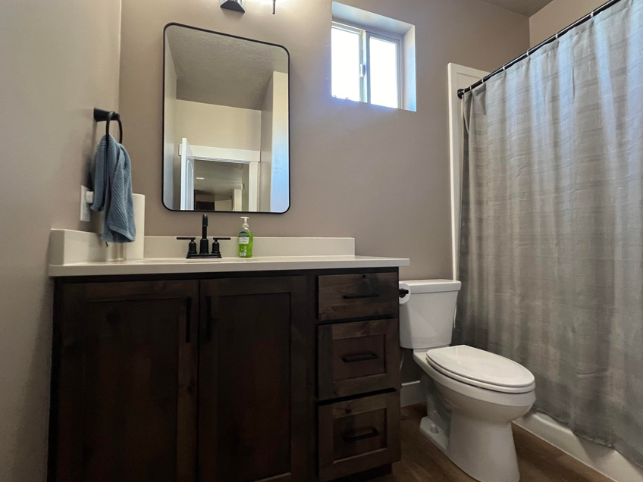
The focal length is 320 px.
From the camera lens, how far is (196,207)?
1.55 m

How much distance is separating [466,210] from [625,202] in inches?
32.4

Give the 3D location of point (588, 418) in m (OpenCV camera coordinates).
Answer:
(1.12, 0.74, 1.31)

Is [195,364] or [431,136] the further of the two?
[431,136]

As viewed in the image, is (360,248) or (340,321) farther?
(360,248)

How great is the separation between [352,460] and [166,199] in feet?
4.39

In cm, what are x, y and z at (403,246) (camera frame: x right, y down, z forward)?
(50, 3, 191)

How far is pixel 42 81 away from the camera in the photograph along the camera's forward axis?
82cm

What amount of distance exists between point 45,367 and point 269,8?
180cm

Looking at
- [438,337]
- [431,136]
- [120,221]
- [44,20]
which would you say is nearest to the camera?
[44,20]

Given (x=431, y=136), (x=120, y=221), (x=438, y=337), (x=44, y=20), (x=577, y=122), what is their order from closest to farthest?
(x=44, y=20) → (x=120, y=221) → (x=577, y=122) → (x=438, y=337) → (x=431, y=136)

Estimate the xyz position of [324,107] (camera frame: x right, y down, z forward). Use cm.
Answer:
(2, -74, 175)

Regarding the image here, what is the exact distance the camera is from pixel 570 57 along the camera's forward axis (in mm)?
1396

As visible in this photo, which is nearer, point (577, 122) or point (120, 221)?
point (120, 221)

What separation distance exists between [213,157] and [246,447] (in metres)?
1.23

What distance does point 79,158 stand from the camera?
107cm

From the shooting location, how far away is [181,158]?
1547 mm

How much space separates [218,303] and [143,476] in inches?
20.9

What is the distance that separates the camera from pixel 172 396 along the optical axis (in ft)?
3.27

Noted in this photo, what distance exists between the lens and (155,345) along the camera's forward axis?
3.23ft

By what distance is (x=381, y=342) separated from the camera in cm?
125

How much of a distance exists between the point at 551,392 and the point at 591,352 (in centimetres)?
30

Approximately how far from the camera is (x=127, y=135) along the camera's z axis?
147cm
